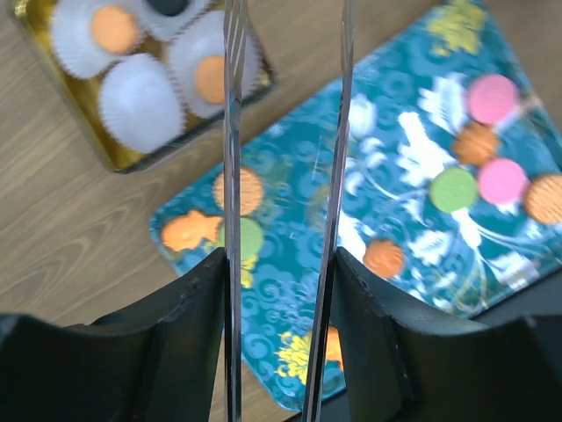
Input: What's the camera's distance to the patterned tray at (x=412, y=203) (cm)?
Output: About 34.1 centimeters.
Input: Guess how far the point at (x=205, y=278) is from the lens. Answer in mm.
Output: About 107 millimeters.
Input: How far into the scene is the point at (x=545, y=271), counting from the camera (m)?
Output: About 0.345 meters.
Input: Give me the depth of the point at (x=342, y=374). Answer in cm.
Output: About 37.3 centimeters.
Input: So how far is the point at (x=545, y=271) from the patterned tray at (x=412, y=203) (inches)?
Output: About 6.1 inches.
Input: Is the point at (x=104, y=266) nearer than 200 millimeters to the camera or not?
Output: Nope.
